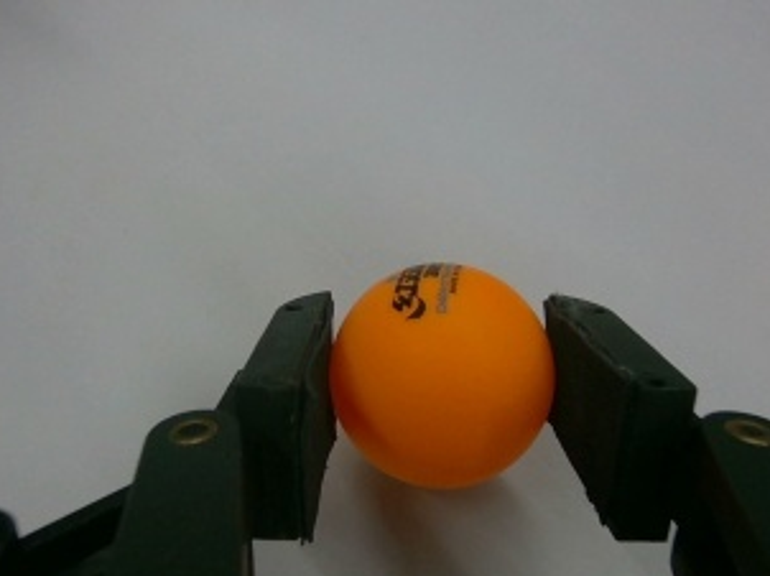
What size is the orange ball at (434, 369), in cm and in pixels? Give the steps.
Actual span ≈ 3.1 cm
Opposite edges: (362, 297), (519, 454)
Span in the image = √((519 - 362)² + (454 - 297)²) = 222 px
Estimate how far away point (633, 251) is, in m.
0.16
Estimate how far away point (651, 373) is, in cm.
7.0
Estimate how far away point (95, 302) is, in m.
0.14
